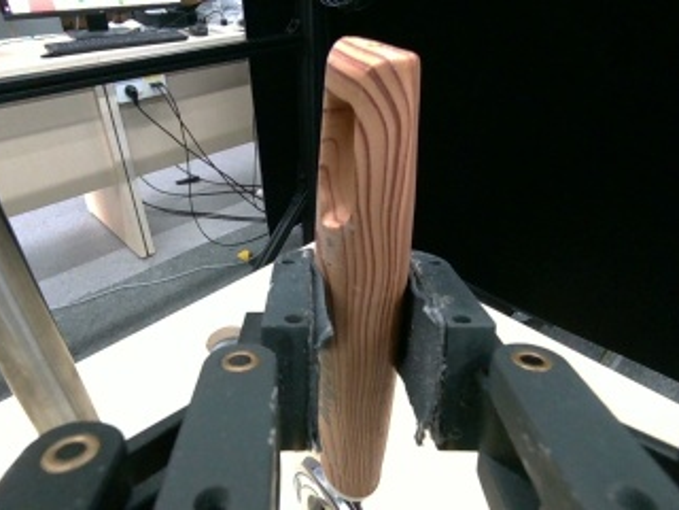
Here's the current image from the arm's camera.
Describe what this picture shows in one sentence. A dark two-jawed gripper holds an upright piece of striped-grain wood over a white surface, with a desk, a keyboard and loose cables in the background.
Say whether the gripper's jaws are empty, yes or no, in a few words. No, they're holding something.
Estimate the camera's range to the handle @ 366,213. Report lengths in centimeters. The depth is 8.3 centimetres.
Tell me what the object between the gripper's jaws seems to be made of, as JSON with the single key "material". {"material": "wood"}
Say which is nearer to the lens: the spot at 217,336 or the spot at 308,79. The spot at 217,336, it seems.
